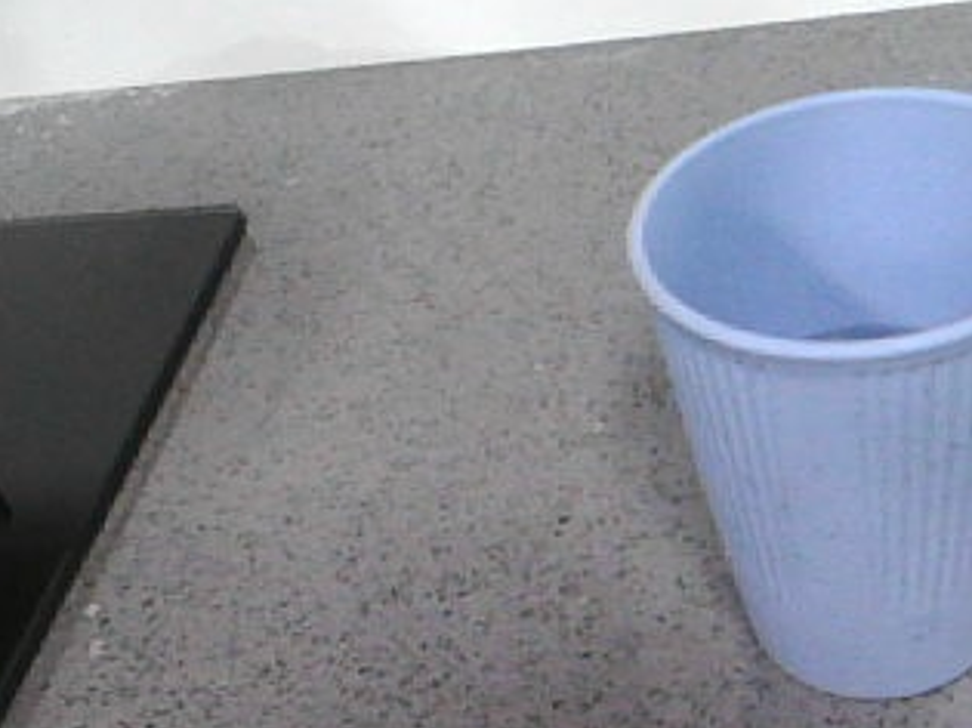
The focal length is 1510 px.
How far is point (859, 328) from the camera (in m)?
0.33
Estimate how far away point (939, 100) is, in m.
0.29
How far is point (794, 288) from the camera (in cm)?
32.0
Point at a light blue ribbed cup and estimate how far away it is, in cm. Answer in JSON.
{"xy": [859, 260], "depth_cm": 31.6}
